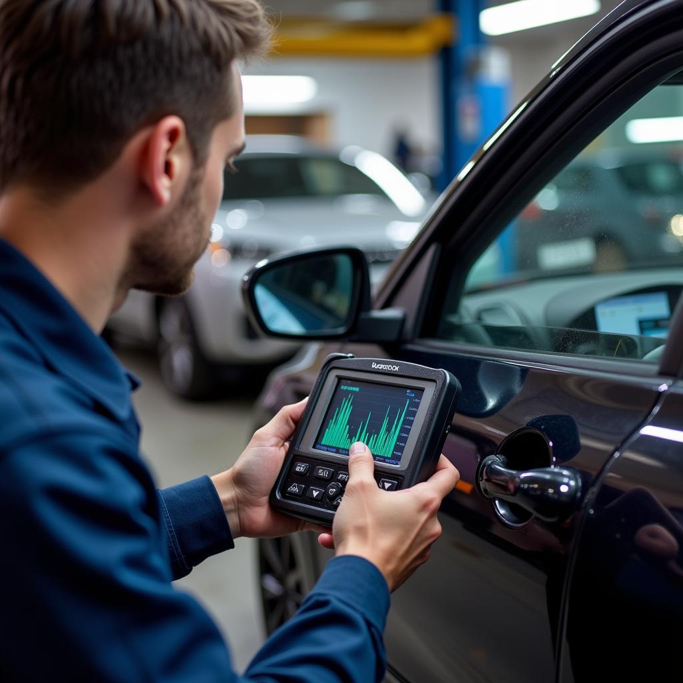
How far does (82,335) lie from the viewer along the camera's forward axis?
0.85m

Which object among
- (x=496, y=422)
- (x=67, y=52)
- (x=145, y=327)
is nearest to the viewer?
(x=67, y=52)

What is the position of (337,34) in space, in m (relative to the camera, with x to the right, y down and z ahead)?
(-0.07, -5.44, 15.34)

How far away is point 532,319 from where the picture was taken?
58.9 inches

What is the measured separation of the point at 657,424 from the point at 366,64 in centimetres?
1925

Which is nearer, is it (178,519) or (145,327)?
(178,519)

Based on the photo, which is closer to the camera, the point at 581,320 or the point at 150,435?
the point at 581,320

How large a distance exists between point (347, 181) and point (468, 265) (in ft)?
14.7

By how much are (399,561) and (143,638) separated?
33 centimetres

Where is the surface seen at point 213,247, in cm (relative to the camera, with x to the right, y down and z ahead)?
(-69, -51, 468)

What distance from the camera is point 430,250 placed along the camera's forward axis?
5.03 ft

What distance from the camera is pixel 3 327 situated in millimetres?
804

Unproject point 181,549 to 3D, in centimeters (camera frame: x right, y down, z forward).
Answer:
(-22, 29, 121)

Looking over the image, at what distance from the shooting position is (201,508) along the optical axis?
1231 millimetres

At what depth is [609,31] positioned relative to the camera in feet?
3.70

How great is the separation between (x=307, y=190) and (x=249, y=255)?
1.27m

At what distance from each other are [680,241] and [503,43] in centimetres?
1687

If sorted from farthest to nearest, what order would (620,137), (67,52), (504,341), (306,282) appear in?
(620,137), (306,282), (504,341), (67,52)

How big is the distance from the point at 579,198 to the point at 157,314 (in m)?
4.11

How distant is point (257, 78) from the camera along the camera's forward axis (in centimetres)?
1827

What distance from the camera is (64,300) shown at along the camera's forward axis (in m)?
0.85

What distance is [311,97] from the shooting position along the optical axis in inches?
744
